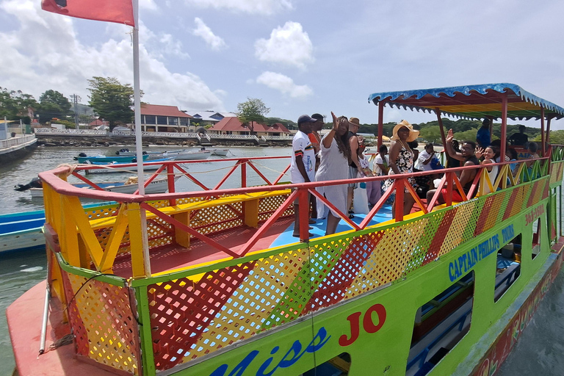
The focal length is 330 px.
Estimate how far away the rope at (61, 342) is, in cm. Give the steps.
Edge pixels: (48, 347), (74, 337)
Actual span ≈ 19.8 cm
Span in the image = √((74 - 48)² + (347 - 337)²) = 28 px
Depth = focal length × actual span / span in the image = 330 × 19.8 / 28 = 233.4 cm
